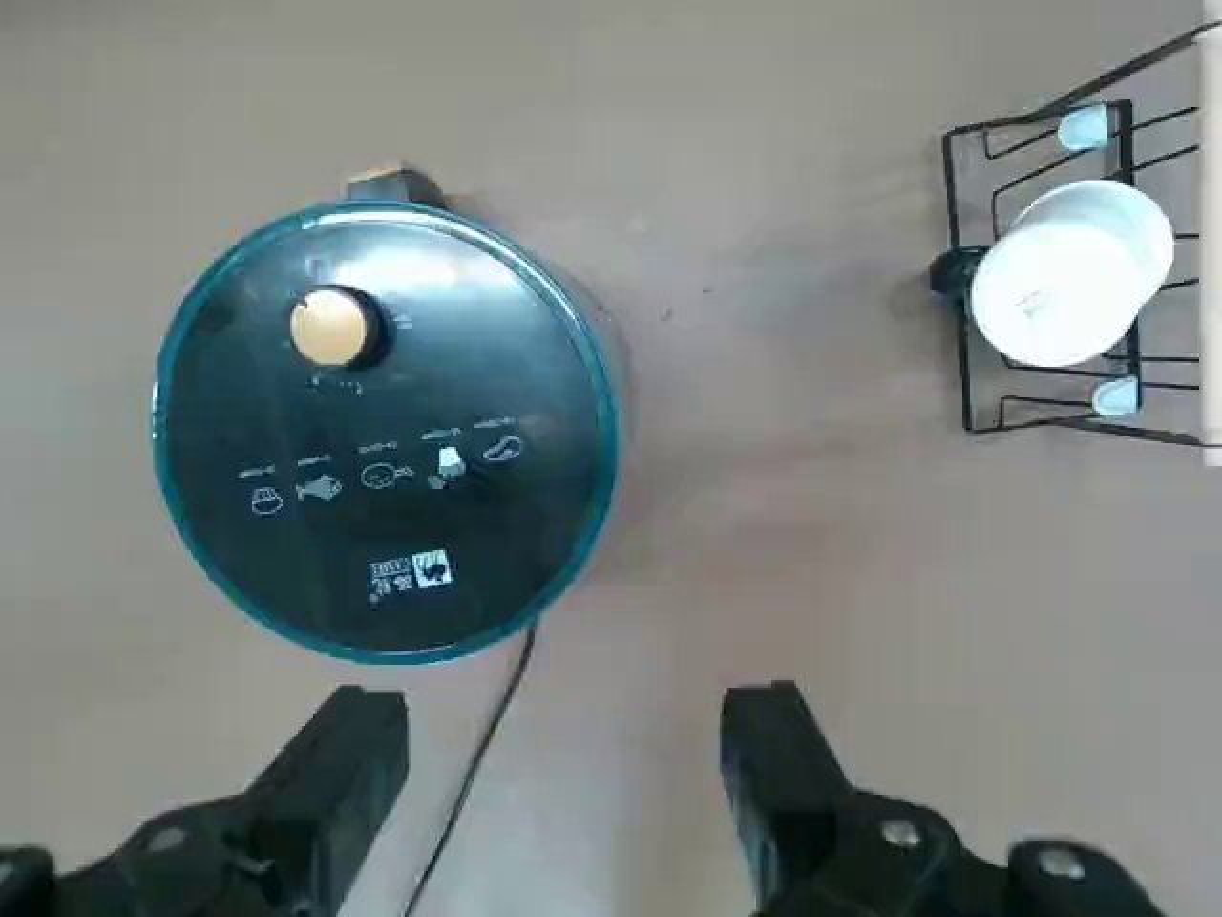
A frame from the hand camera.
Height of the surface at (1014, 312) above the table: 129 millimetres
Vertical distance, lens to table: 584 millimetres
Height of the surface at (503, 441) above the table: 261 millimetres
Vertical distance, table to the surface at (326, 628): 263 millimetres
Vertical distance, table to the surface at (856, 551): 0 millimetres
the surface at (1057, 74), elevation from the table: 0 millimetres
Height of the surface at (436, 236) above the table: 259 millimetres
